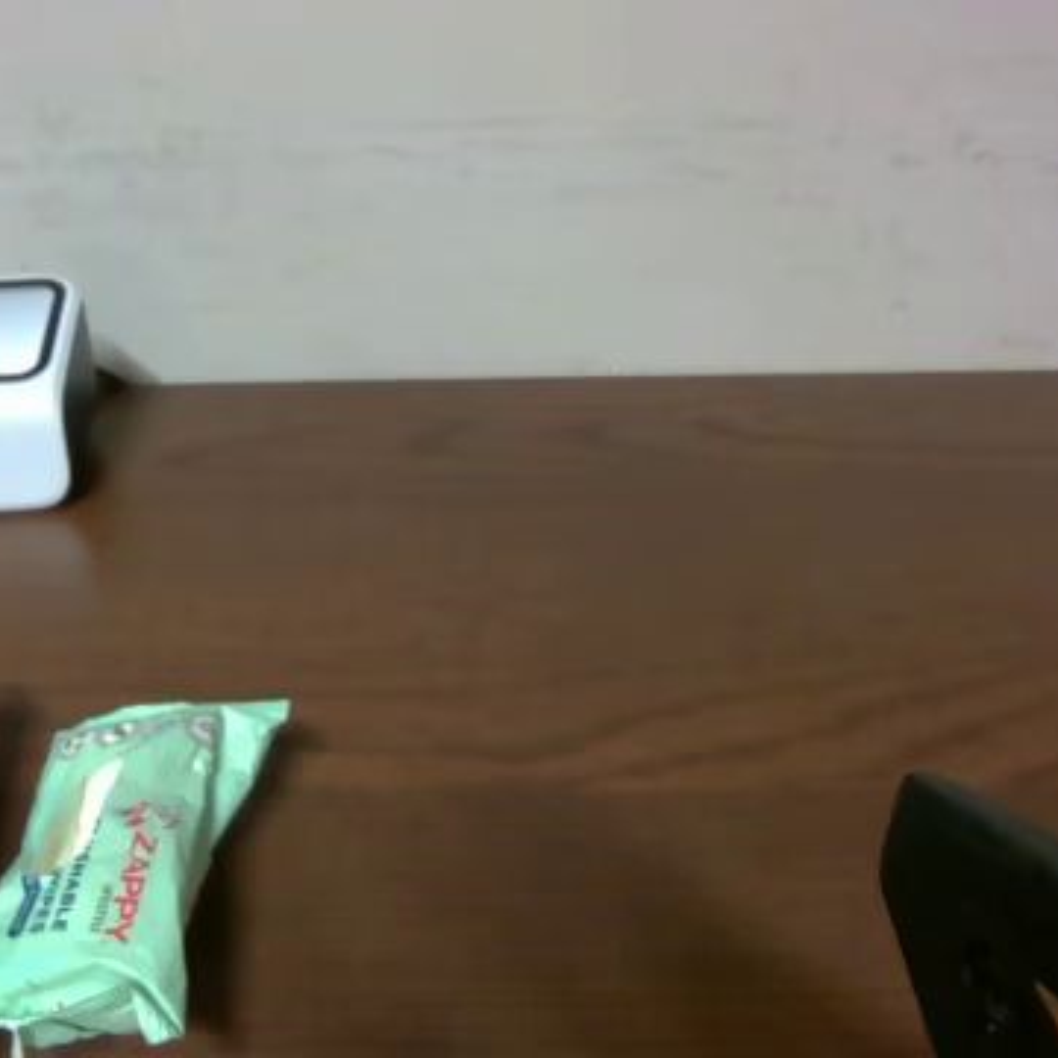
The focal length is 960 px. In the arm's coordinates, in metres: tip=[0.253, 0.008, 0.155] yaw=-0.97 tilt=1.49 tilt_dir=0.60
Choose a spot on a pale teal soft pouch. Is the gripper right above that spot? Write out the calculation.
Pale teal soft pouch: at (60, 968)
Going straight down, the gripper lands: below the image
Offset right in the image ≈ -0.083 m
Offset up in the image ≈ 0.077 m
Image right, in the arm's axes = (cos(yaw), sin(yaw)) = (cos(-0.97), sin(-0.97)) = (0.565, -0.825)
Image up, in the arm's axes = (-sin(yaw), cos(yaw)) = (0.825, 0.565)
Move = offset right * image right + offset up * image up = -0.083 * (0.565, -0.825) + 0.077 * (0.825, 0.565) = (0.017, 0.112) m
Goal = tip + move = (0.253, 0.008) + (0.017, 0.112) = (0.270, 0.120) m
Distance to move = sqrt(0.017^2 + 0.112^2) = 0.113 m
Lined up (within 0.02 m)? 0.113 >= 0.02, so no
